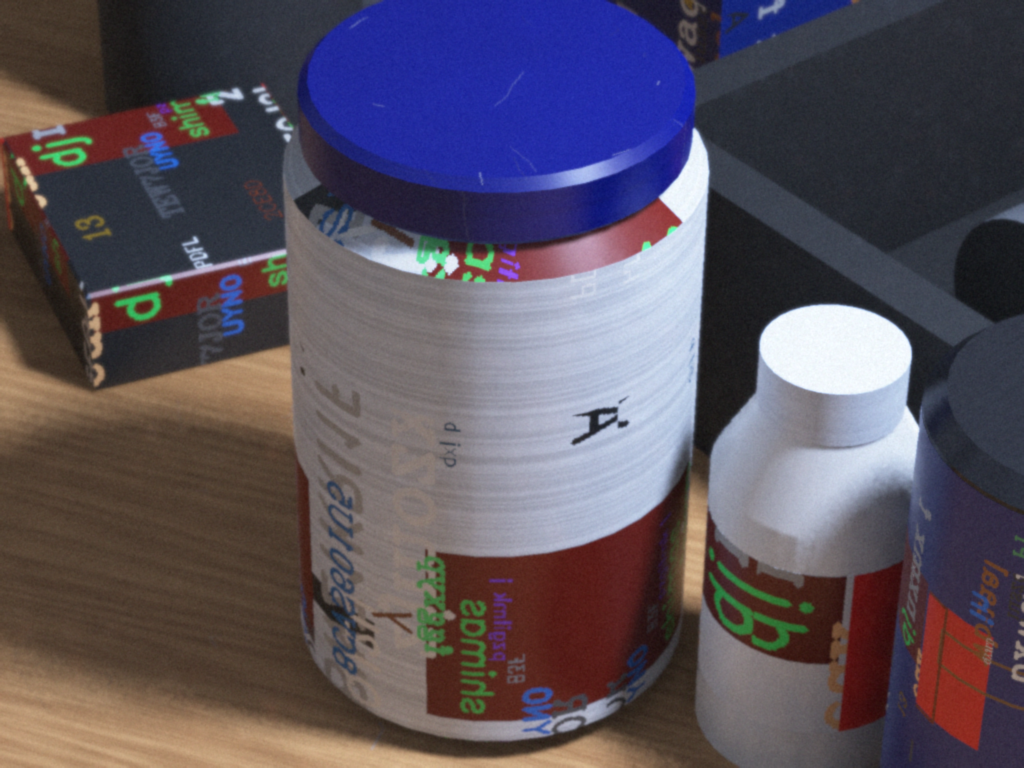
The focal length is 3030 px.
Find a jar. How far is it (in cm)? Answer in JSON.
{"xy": [493, 358], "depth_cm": 58.4}
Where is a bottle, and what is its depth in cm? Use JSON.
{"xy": [808, 546], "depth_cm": 60.5}
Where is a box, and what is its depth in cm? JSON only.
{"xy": [158, 231], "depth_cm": 75.6}
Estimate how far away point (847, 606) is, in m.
0.614
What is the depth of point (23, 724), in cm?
65.6
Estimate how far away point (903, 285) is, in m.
0.661
